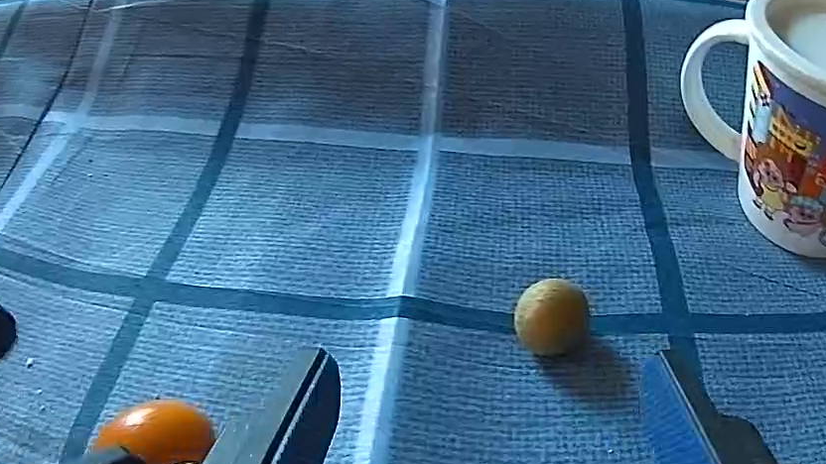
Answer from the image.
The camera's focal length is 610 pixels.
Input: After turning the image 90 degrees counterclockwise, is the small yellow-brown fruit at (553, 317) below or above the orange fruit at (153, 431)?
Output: Above.
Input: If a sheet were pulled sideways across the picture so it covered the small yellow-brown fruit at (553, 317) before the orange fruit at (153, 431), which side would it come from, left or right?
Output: Right.
